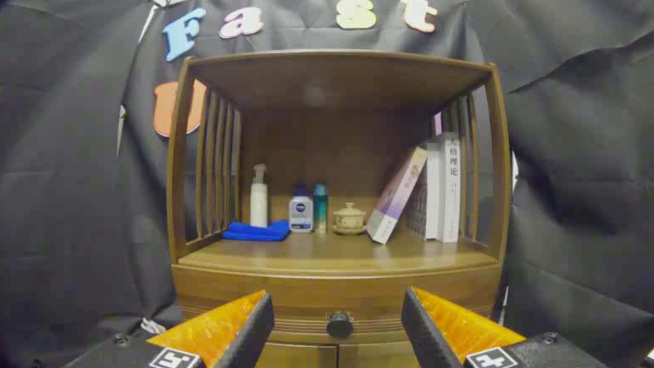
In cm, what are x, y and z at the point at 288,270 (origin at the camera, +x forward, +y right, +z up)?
(38.4, -5.8, -14.9)

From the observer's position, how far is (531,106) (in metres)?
0.769

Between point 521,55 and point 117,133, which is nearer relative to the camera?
point 521,55

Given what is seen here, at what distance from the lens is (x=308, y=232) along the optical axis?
68.5cm

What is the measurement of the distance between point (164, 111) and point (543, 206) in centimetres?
163.5

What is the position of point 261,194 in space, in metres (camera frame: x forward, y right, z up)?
(0.694, -0.170, -0.031)

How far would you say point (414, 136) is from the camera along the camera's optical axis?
0.732 metres

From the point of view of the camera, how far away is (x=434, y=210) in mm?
562

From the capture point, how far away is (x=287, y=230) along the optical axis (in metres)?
0.644

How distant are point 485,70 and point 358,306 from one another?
0.513 m

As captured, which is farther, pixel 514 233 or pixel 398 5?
pixel 398 5

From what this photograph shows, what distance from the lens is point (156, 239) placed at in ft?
3.373

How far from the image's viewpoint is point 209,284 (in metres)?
0.371

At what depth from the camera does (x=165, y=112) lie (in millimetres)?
1022

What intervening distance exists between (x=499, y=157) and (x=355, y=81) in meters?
0.321

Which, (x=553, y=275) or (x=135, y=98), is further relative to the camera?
(x=135, y=98)

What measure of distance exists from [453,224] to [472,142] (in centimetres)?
20.5

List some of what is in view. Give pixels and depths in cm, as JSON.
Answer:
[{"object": "folded blue cloth", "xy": [256, 232], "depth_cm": 58.6}, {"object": "white pump bottle", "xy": [259, 196], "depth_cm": 69.1}, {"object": "small white-and-blue bottle", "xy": [300, 209], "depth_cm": 68.9}, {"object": "drawer", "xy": [337, 313], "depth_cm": 35.9}, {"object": "tan lidded jar", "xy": [349, 218], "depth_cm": 65.1}, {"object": "brown wooden cabinet", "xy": [337, 276], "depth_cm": 37.5}]
